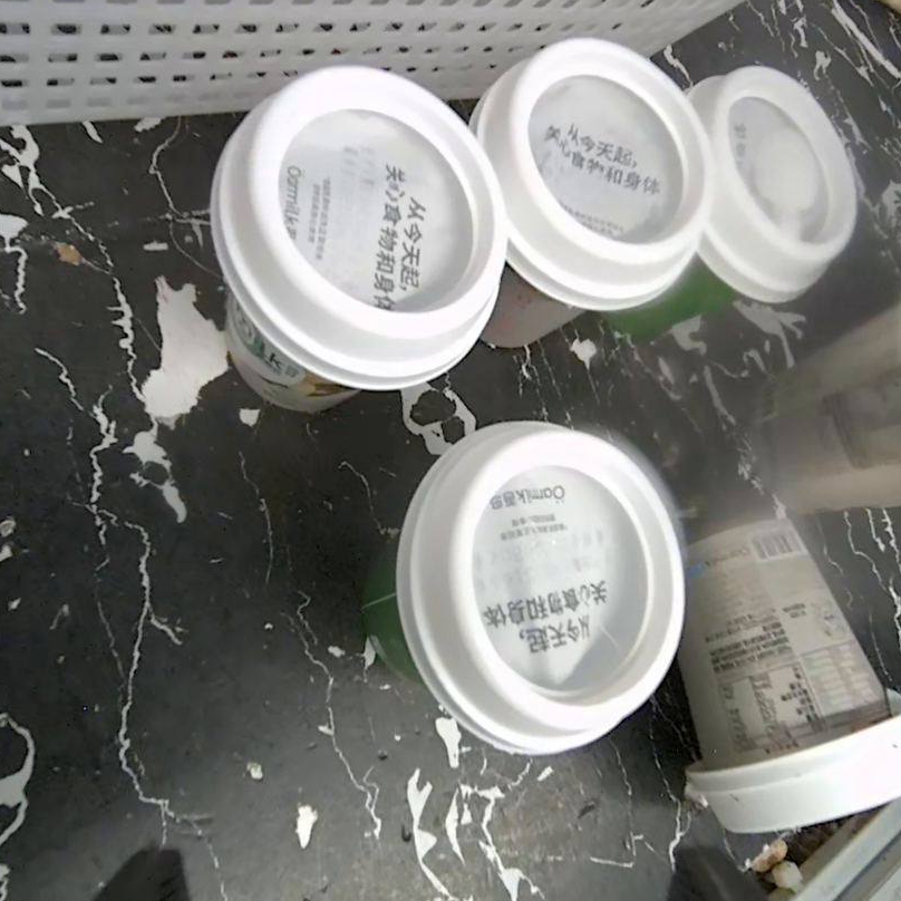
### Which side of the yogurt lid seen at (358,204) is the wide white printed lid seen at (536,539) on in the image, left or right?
right

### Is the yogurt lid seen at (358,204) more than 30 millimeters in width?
yes

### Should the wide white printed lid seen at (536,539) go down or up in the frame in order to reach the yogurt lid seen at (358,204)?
up

